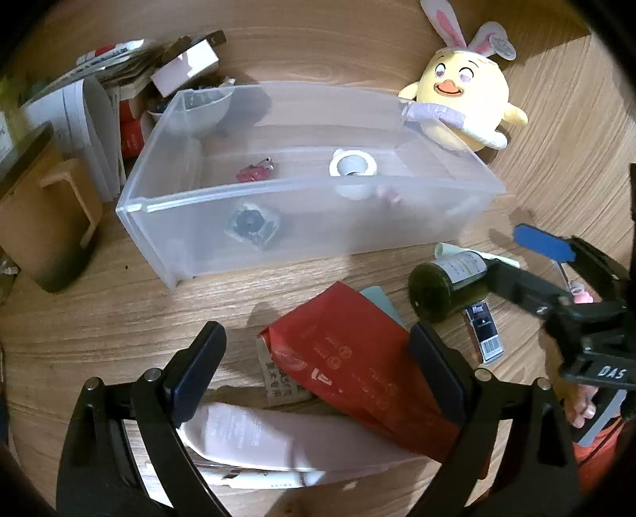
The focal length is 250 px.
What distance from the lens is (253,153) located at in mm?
238

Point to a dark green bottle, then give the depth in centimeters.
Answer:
(445, 286), 13.1 centimeters

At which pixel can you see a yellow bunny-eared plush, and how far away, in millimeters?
(461,96), 238 millimeters

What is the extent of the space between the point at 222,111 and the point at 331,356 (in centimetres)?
23.0

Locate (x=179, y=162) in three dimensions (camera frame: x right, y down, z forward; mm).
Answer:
(-113, -78, 168)

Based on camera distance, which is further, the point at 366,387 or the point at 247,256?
the point at 247,256

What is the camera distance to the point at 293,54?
25.5cm

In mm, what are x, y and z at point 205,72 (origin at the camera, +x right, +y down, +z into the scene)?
(-125, -207, 194)

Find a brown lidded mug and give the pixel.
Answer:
(44,211)

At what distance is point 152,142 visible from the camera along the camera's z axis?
11.0 cm

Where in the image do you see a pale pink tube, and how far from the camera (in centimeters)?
[254,438], 8.6 centimeters

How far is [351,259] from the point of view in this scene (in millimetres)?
182

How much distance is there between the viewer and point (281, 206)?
0.12 m

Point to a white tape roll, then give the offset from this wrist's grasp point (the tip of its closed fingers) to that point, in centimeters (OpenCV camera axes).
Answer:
(352, 165), offset (3.1, -11.5, 7.2)

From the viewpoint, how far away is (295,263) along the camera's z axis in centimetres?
17.3

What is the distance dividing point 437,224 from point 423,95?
0.862 feet

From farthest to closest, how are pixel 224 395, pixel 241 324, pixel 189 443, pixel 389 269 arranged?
pixel 389 269, pixel 241 324, pixel 224 395, pixel 189 443

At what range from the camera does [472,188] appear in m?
0.14

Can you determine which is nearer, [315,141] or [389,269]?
[389,269]

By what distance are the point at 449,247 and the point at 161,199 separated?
20.6cm

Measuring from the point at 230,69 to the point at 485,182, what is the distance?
1.098 ft

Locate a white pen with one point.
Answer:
[258, 481]

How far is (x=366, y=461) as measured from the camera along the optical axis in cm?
7.5
